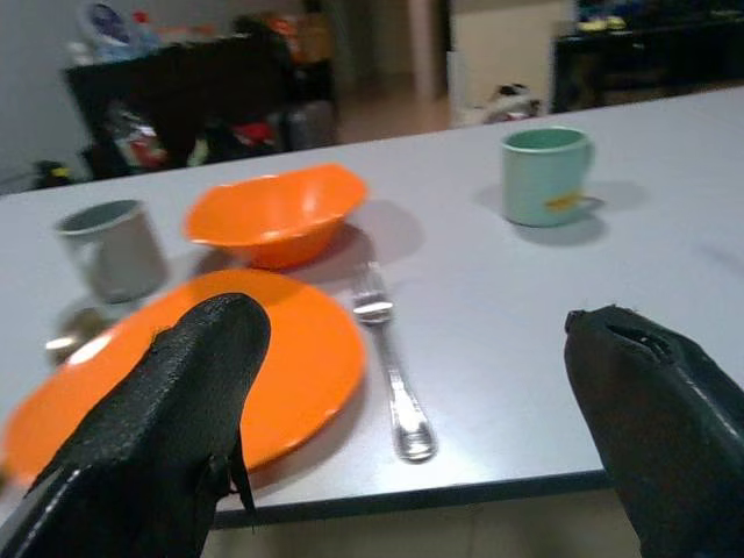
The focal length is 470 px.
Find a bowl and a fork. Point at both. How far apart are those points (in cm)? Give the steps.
Bowl: pixel (274, 221), depth ≈ 53.3 cm
Fork: pixel (373, 305), depth ≈ 39.0 cm
Offset in the image plane ≈ 14.2 cm
Depth offset = 53.3 − 39.0 = 14.3 cm
Straight-line distance = √(offset in the image plane² + depth offset²) = √(14.2² + 14.3²) = 20.2 cm
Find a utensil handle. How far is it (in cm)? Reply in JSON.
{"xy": [412, 430], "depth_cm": 27.8}
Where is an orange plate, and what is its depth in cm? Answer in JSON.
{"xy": [323, 374], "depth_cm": 31.1}
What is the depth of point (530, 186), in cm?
44.9
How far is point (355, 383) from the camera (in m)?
0.298
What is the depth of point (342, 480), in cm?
25.6
